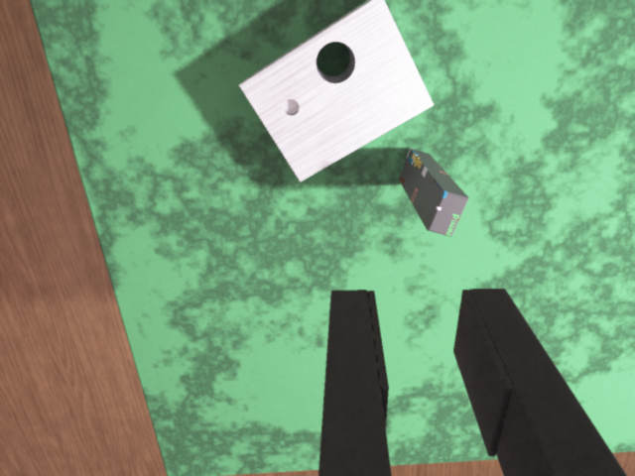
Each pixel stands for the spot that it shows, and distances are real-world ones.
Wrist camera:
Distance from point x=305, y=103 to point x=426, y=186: 82 millimetres
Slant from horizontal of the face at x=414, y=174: 90°
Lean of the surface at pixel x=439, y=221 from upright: 89°
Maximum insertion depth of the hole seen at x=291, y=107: 6 millimetres
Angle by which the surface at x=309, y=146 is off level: 0°
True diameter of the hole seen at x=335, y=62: 21 millimetres
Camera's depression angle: 65°
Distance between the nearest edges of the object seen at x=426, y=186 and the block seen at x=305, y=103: 27 millimetres
